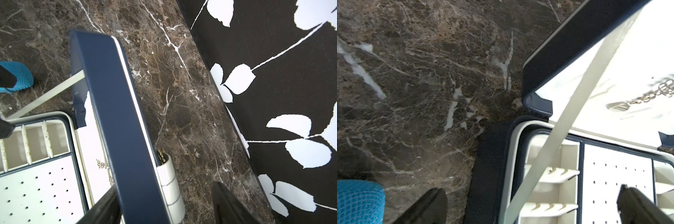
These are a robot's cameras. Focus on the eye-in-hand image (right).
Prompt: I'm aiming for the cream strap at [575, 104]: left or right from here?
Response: right

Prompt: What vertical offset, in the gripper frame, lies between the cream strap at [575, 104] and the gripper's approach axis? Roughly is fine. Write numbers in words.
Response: up by four centimetres

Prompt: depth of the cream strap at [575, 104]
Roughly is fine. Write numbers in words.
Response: nine centimetres

